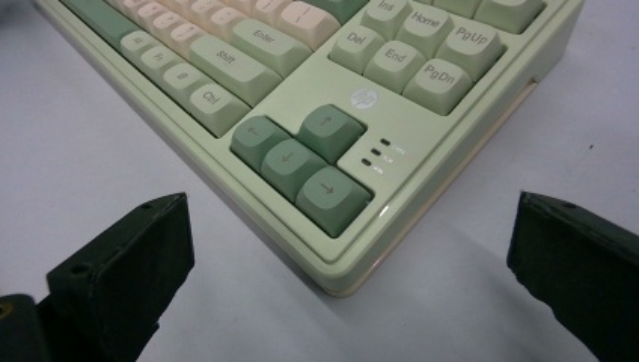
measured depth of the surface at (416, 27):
12.4cm
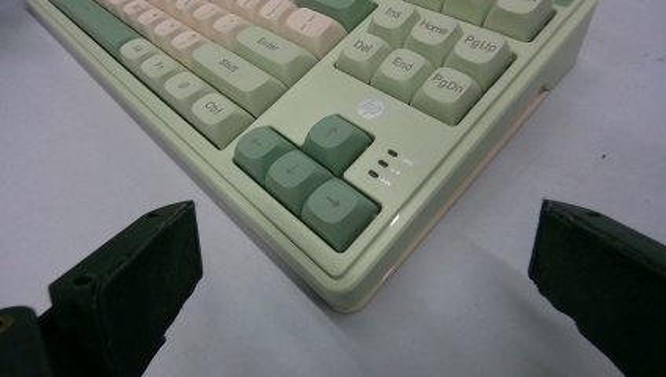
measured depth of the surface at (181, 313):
12.2cm
